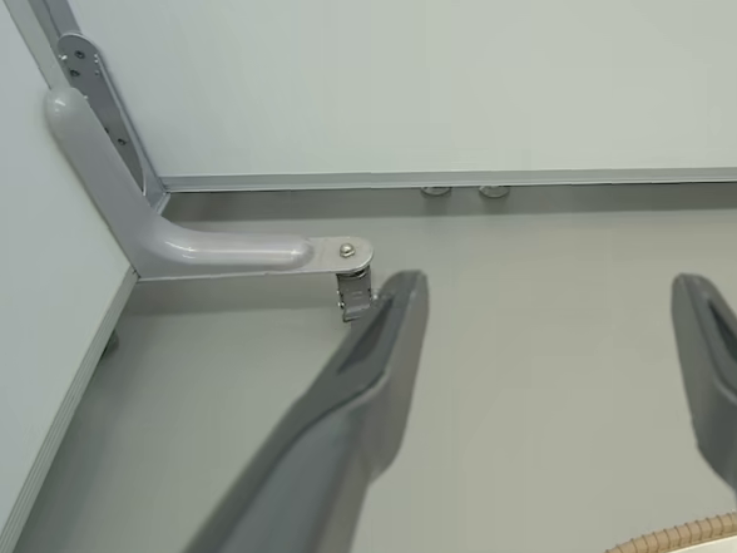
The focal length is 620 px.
**Question:** What's the distance from my viewpoint to point x=639, y=154?
a: 14 centimeters b: 62 centimeters c: 6 centimeters d: 29 centimeters
**Answer:** b

**Question:** Camera-wise, point x=163, y=310 or point x=440, y=24, which is closer?
a: point x=440, y=24 b: point x=163, y=310
**Answer:** a

**Question:** What's the camera's distance to point x=722, y=151?
a: 61 centimeters b: 38 centimeters
**Answer:** a

**Question:** If I'm looking through this camera, how far away is point x=614, y=98?
a: 95 centimeters b: 58 centimeters
**Answer:** b

**Question:** What is the distance between point x=440, y=24 and point x=547, y=263, measured point to point?
a: 6 centimeters b: 28 centimeters c: 10 centimeters d: 17 centimeters
**Answer:** b

